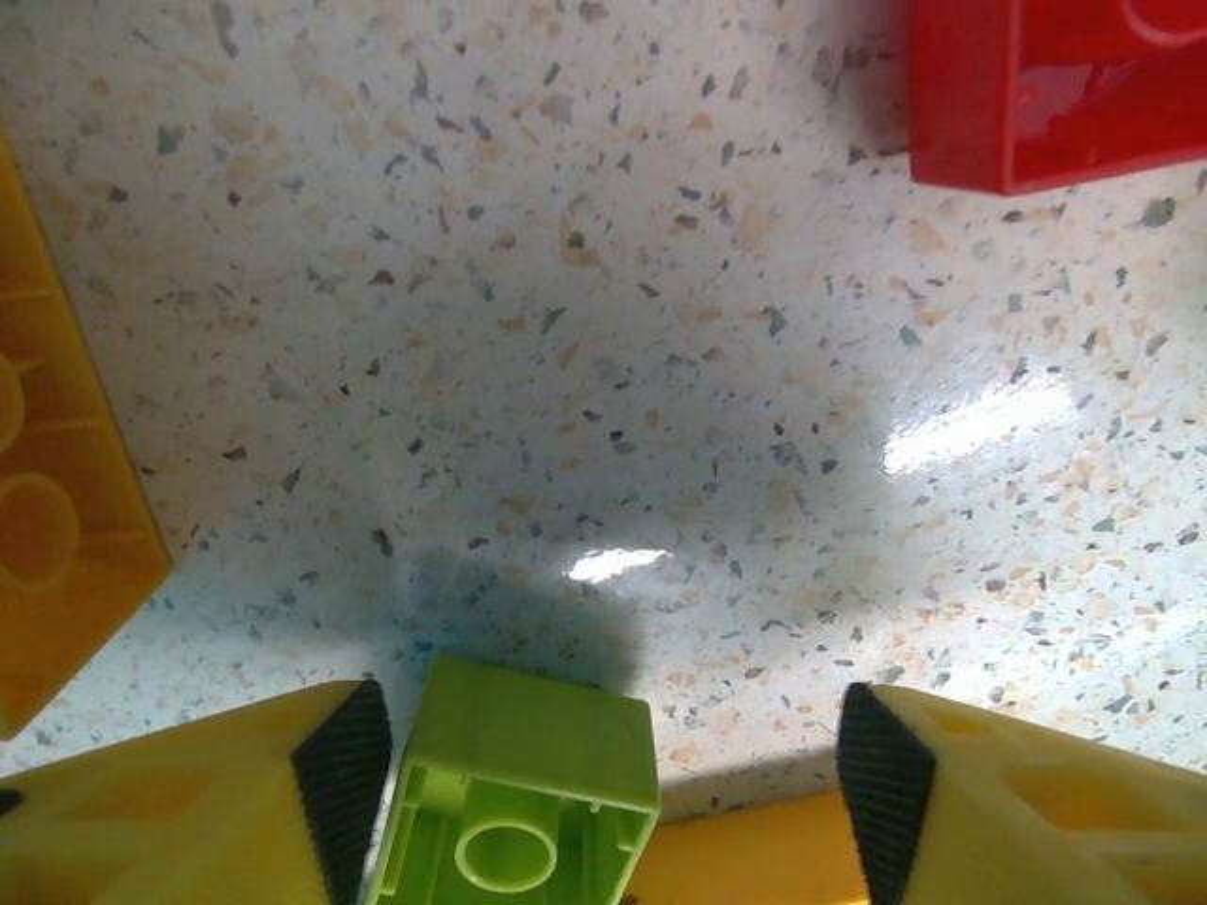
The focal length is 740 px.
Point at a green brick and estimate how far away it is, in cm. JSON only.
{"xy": [513, 792], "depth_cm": 9.2}
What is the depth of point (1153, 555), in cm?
10.3
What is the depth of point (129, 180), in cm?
8.1
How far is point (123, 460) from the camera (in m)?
0.093
